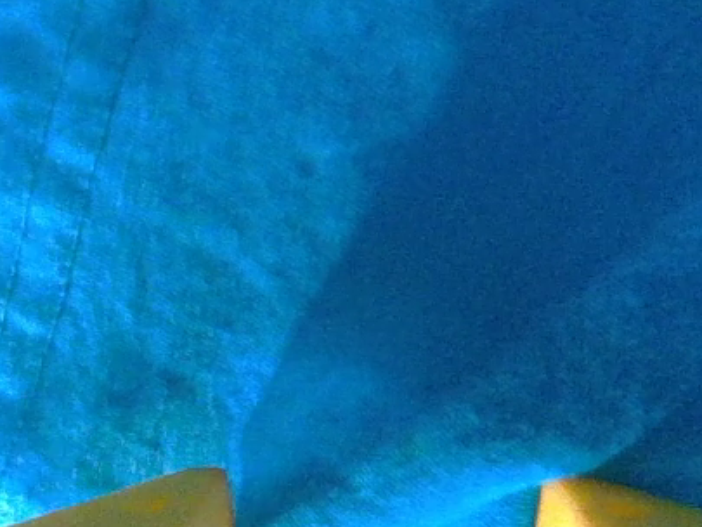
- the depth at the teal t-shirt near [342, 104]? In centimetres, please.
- 8 centimetres.
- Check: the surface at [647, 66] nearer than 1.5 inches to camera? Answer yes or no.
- No.
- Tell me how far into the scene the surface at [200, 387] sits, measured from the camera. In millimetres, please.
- 92 millimetres.
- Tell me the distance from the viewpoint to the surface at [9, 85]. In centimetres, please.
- 9 centimetres.
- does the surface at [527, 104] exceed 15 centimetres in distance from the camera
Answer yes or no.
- No.
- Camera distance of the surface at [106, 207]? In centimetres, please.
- 9 centimetres.
